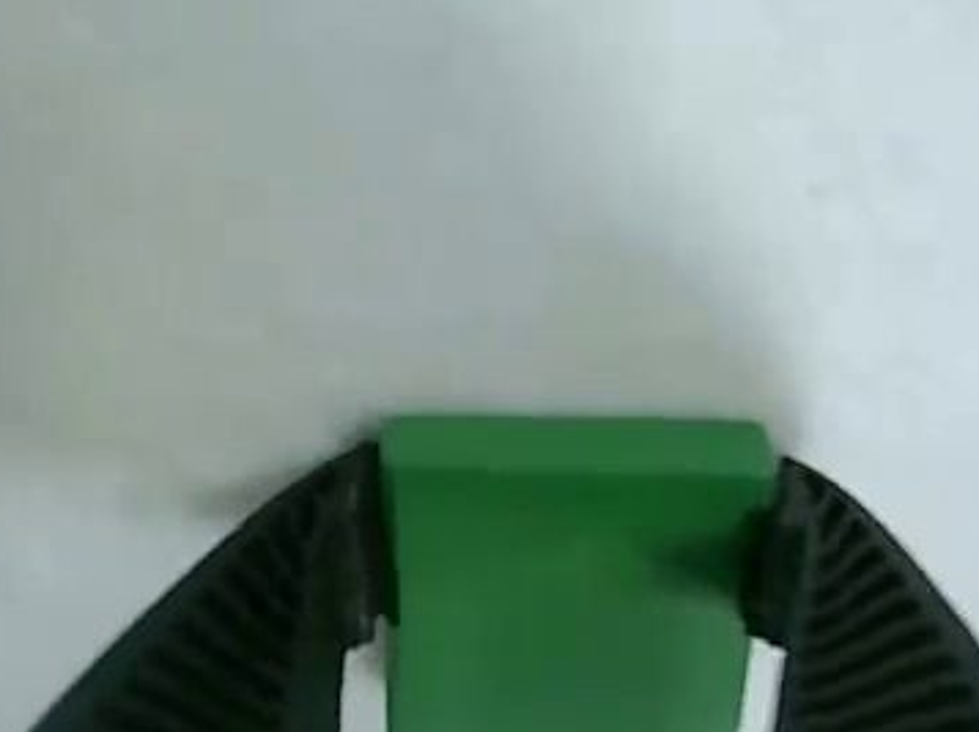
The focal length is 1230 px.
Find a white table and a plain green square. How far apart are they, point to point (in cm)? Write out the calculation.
White table: at (533, 23), depth: about 11.2 cm
Plain green square: at (574, 582), depth: about 13.1 cm
Offset in the image plane: about 5.4 cm
Depth offset = 13.1 - 11.2 = 1.9 cm
Total distance = sqrt(offset in the image plane^2 + depth offset^2) = sqrt(5.4^2 + 1.9^2) = 5.7 cm
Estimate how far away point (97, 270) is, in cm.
11.8
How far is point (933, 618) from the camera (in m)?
0.10
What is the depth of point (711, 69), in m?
0.12
